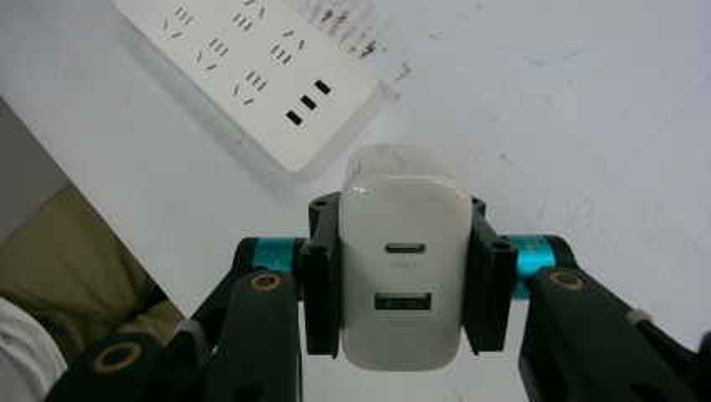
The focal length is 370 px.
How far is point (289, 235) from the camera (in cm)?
26.1
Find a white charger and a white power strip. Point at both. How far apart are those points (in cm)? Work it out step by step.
White charger: pixel (406, 201), depth ≈ 8.2 cm
White power strip: pixel (292, 87), depth ≈ 24.7 cm
Gap in the image plane ≈ 9.4 cm
Depth gap = 24.7 − 8.2 = 16.5 cm
Total distance = √(gap in the image plane² + depth gap²) = √(9.4² + 16.5²) = 19.0 cm
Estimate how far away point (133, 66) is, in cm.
30.7
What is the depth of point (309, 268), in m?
0.078
